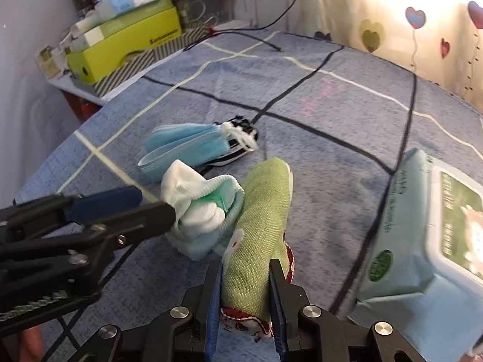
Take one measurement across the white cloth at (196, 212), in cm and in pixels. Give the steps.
Physical span: about 5.2 cm
Endpoints: (184, 254), (206, 179)
Span in pixels = sqrt((206 - 184)^2 + (254 - 179)^2) = 78 px
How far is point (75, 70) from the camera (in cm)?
40.3
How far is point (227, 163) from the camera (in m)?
0.232
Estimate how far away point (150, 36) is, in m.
0.431
